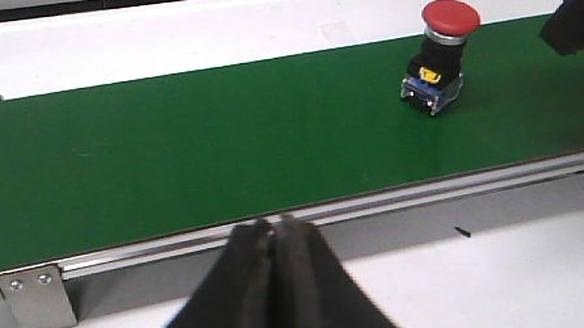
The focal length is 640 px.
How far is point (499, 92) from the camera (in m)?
0.482
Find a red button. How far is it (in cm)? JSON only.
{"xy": [448, 16], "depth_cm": 42.2}
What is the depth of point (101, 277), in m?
0.442
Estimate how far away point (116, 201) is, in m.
0.404
